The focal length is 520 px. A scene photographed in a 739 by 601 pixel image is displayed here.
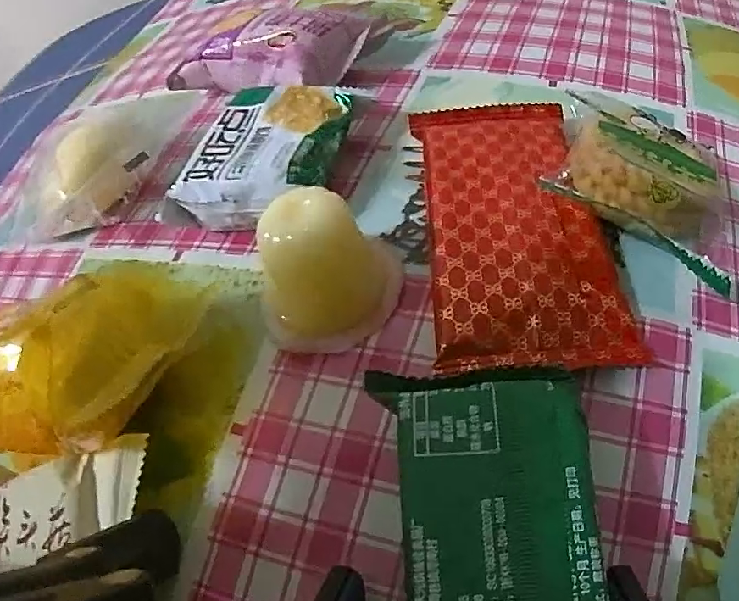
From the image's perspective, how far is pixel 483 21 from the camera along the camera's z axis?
258mm

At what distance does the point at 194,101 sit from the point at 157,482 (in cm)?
21.6

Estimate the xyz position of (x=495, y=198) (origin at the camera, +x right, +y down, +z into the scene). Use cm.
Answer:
(3.9, -3.4, 16.5)

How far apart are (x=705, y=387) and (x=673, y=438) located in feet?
0.07

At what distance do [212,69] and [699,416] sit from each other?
0.26m

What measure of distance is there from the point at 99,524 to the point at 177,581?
28 mm

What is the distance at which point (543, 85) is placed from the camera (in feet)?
0.71

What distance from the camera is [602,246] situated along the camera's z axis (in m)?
0.15

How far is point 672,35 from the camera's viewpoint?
0.764 ft

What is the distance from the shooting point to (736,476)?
10.8cm

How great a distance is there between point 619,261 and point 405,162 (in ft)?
0.30

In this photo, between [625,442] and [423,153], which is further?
[423,153]

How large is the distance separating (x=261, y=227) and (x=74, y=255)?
5.28 inches

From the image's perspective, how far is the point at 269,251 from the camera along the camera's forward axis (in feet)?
0.47

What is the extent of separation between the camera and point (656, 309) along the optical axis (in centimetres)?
14.2

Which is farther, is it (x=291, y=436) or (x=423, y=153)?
(x=423, y=153)

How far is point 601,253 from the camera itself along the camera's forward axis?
14.8cm

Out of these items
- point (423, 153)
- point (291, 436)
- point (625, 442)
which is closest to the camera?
point (625, 442)

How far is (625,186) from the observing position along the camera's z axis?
142 mm

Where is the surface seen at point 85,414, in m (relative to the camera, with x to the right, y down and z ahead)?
(-0.080, 0.025, 0.128)

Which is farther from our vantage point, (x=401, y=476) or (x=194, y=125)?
(x=194, y=125)

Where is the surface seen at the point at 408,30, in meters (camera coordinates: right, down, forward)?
(0.013, -0.153, 0.265)

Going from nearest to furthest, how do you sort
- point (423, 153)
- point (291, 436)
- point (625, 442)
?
1. point (625, 442)
2. point (291, 436)
3. point (423, 153)
